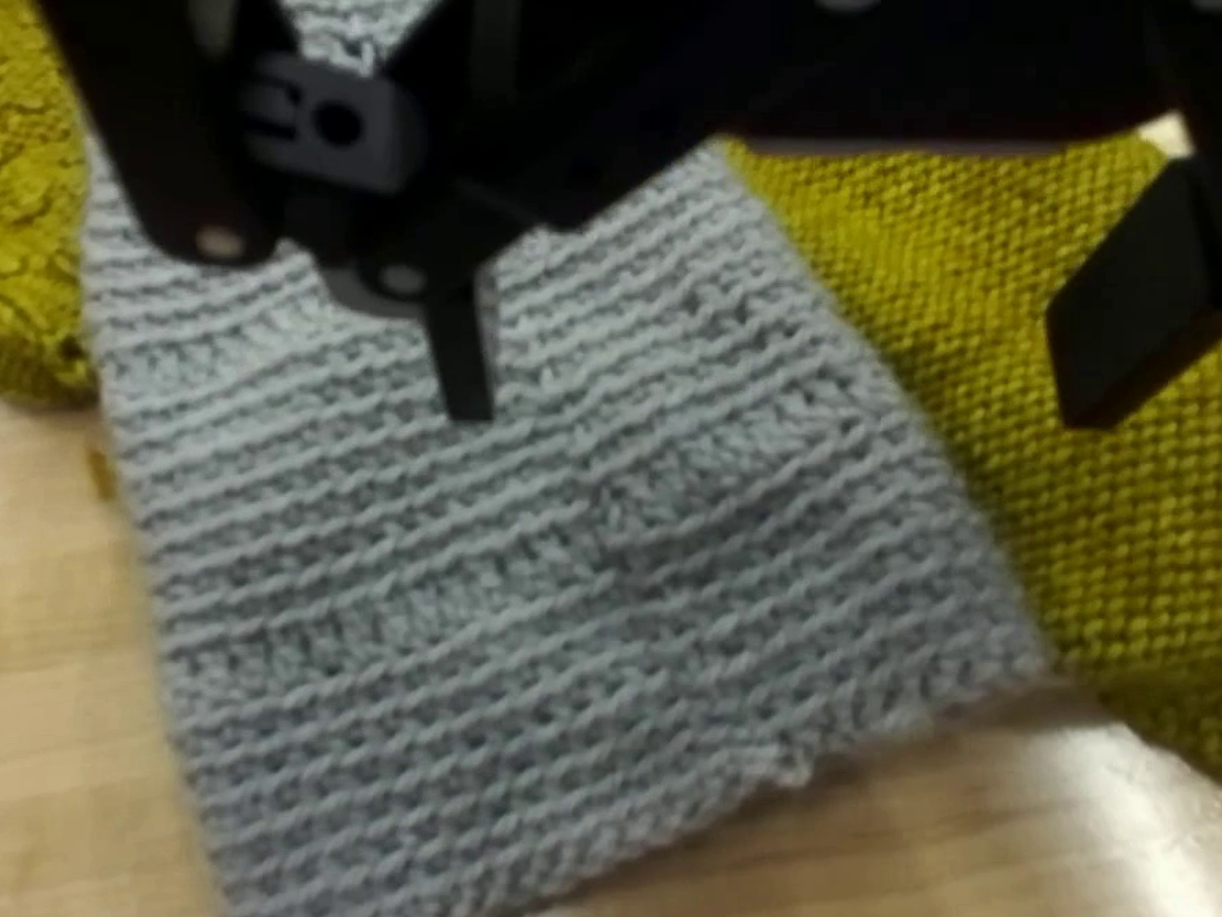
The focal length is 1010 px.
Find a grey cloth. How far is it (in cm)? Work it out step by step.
Position in the image: (540, 626)
Opposite edges: (150, 585), (879, 363)
Span in pixels = √((879 − 150)² + (585 − 363)²) = 762 px
Actual span ≈ 13.6 cm
Distance = focal length × actual span / span in pixels = 1010 × 13.6 / 762 = 18.0 cm
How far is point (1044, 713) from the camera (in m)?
0.178
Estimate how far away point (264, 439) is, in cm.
18.7
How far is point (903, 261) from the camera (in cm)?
19.3
